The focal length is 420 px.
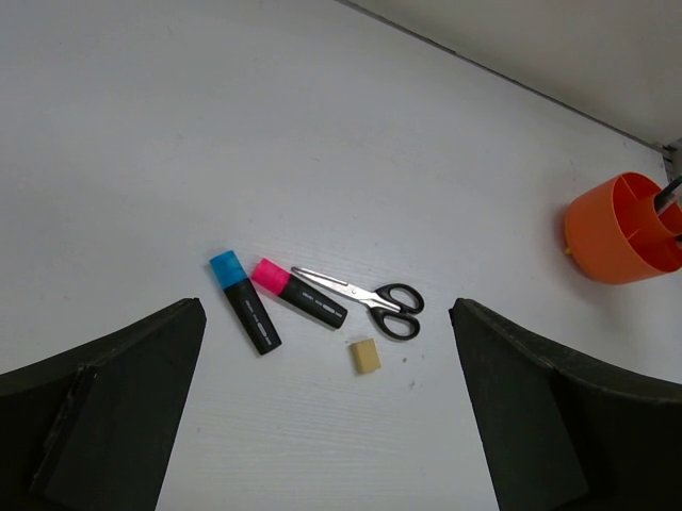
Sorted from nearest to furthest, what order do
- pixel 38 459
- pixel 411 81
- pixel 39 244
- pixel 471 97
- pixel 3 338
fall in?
1. pixel 38 459
2. pixel 3 338
3. pixel 39 244
4. pixel 411 81
5. pixel 471 97

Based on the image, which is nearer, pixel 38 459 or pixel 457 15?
pixel 38 459

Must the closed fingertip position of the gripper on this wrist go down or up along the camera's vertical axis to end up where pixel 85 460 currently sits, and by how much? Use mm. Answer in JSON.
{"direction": "down", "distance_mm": 23}

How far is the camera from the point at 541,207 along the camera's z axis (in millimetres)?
626

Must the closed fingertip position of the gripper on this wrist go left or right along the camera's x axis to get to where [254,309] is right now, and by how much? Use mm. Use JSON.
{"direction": "left", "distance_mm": 79}

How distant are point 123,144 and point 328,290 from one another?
253 mm

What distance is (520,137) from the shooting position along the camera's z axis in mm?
659

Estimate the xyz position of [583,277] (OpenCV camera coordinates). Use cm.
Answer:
(35.4, 2.3, 61.2)

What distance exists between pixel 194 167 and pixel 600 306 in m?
0.583

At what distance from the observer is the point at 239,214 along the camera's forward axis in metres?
0.434

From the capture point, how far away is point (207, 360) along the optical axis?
37.9cm

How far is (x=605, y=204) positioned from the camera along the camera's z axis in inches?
21.45

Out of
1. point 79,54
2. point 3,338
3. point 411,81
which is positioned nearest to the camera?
point 3,338

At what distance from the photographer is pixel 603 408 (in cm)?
6.5

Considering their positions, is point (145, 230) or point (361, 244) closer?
point (145, 230)

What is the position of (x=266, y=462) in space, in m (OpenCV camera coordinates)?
(-0.069, 0.180, 0.372)

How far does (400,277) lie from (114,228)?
0.987ft

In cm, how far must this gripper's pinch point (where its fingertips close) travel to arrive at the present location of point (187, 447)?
27.8

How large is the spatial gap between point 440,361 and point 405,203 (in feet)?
0.642

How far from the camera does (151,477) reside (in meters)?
0.110

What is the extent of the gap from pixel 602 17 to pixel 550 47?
75 mm

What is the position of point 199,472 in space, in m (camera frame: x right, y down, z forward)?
(-0.122, 0.178, 0.349)

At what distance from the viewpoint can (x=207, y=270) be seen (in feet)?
1.324

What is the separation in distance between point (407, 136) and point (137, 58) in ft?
1.093

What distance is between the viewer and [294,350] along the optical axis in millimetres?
413

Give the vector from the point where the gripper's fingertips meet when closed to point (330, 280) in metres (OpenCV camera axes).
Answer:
(-0.008, 0.004, 0.300)
